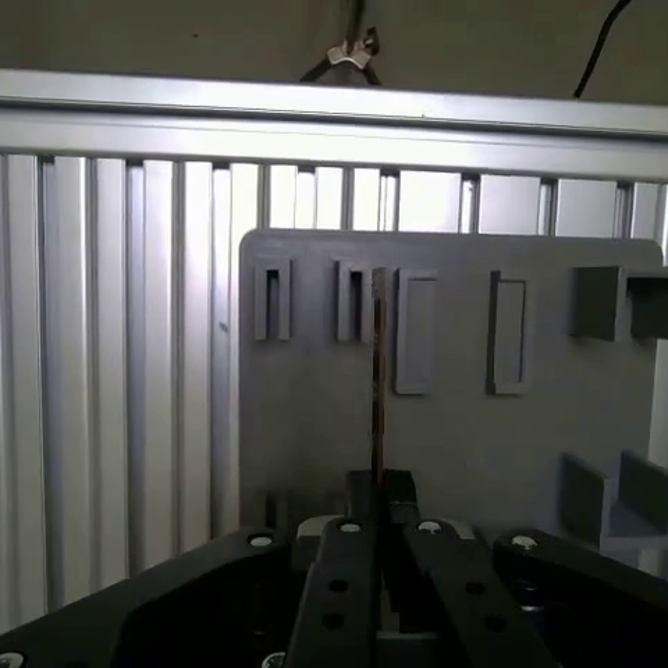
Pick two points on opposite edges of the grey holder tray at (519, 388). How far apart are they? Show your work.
True size ≈ 20.5 cm
Opposite edges: (240, 381), (651, 395)
Size in the image = √((651 − 240)² + (395 − 381)²) = 411 px
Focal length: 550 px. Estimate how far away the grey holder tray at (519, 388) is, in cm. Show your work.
Distance from the camera = focal length × true size ÷ size in the image = 550 × 20.5 ÷ 411 = 27.4 cm
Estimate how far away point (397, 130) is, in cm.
26.2
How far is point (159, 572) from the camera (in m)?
0.098
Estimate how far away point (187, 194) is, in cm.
25.6
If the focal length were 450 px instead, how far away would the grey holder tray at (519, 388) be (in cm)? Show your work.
Distance from the camera = focal length × true size ÷ size in the image = 450 × 20.5 ÷ 411 = 22.4 cm
